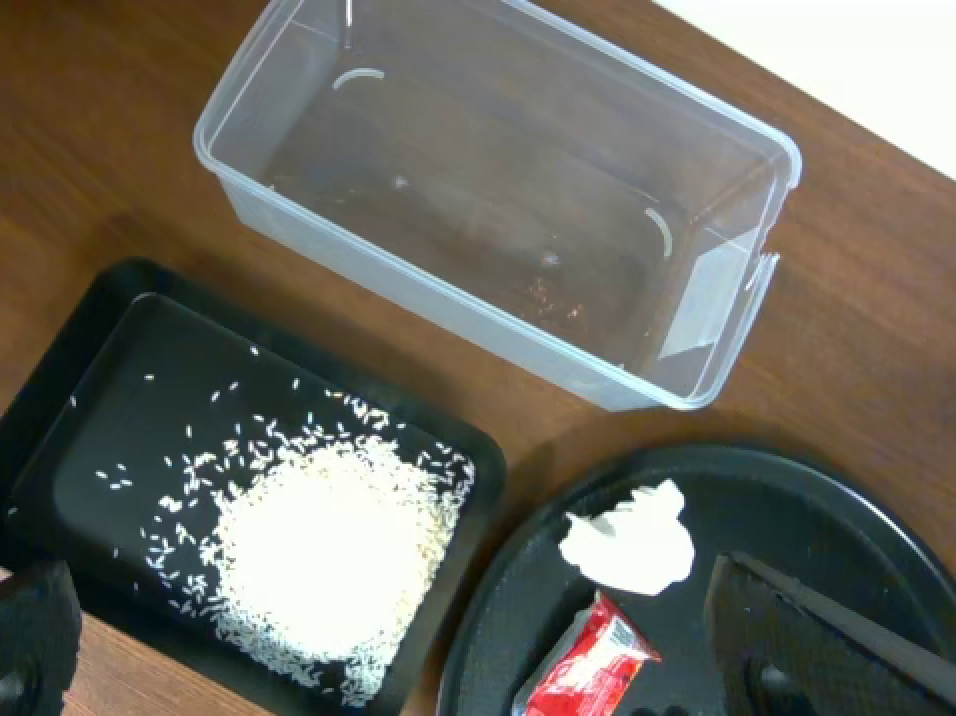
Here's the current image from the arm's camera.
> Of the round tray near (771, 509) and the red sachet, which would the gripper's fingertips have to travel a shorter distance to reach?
The red sachet.
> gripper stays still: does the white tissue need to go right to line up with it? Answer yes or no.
No.
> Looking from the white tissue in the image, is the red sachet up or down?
Down.
